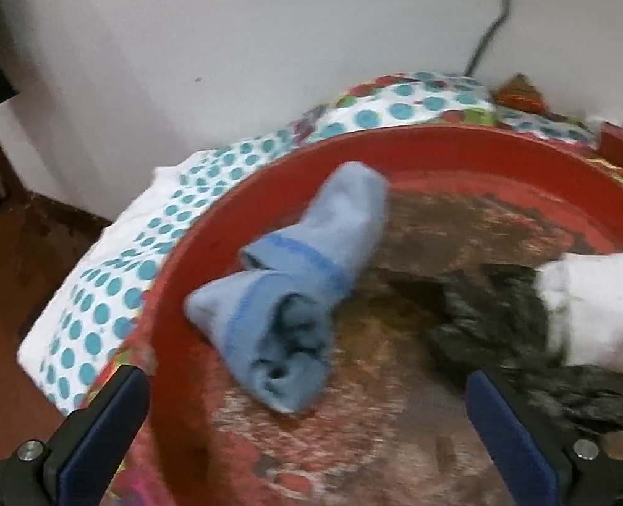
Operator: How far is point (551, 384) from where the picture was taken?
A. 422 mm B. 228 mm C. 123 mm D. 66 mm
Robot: C. 123 mm
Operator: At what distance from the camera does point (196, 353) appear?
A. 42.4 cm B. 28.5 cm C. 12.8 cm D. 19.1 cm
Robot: D. 19.1 cm
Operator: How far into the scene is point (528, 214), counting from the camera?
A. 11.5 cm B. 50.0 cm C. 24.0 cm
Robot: C. 24.0 cm
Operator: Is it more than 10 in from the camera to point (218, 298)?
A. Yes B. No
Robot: B. No
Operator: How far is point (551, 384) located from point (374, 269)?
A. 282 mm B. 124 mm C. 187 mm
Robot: B. 124 mm
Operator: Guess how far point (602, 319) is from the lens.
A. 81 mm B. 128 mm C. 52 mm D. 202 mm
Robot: B. 128 mm
